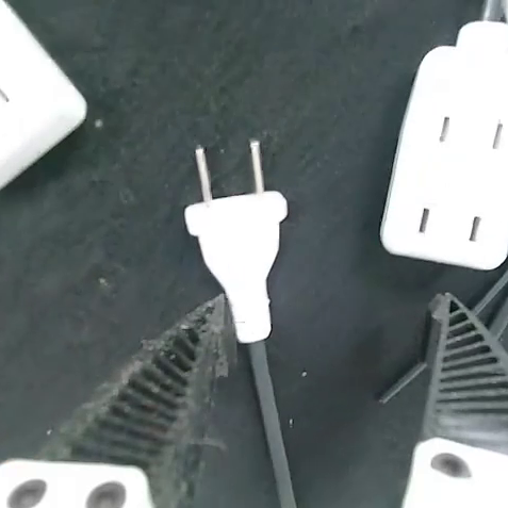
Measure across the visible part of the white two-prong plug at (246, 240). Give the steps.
Actual size ~ 2.2 cm
Endpoints: (191, 233), (278, 245)
Apparent size = sqrt((278 - 191)**2 + (245 - 233)**2) = 88 px
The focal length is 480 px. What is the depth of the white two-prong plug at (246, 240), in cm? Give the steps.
Distance from the camera = focal length * actual size / apparent size = 480 * 2.2 / 88 = 12.0 cm
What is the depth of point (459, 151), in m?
0.12
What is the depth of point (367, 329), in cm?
14.7
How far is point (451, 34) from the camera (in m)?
0.13
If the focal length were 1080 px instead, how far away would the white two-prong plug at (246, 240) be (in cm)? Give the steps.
Distance from the camera = focal length * actual size / apparent size = 1080 * 2.2 / 88 = 27.0 cm
